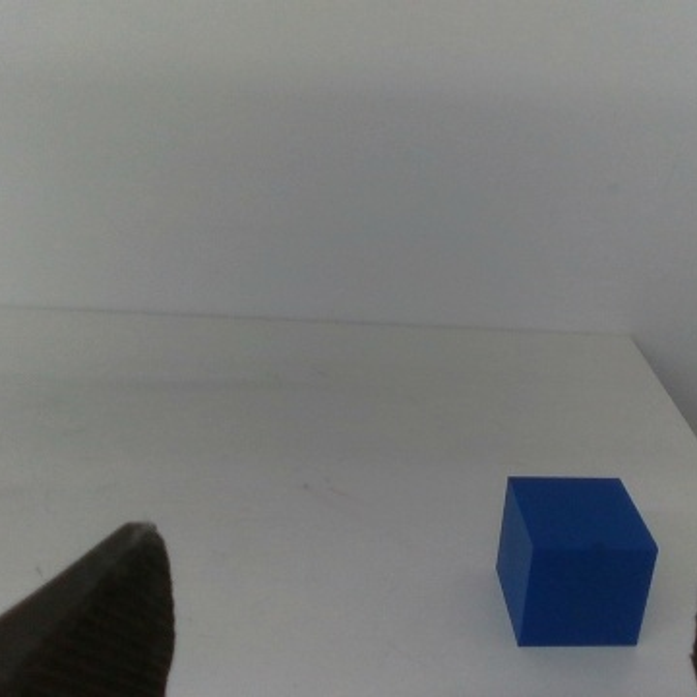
Input: Sideways, where's the blue cube compared to the fingertips?
A) 6.3 cm right
B) 6.3 cm left
Output: A) 6.3 cm right
Input: Camera distance of the blue cube?
A) 33.5 cm
B) 18.7 cm
C) 59.9 cm
Output: A) 33.5 cm
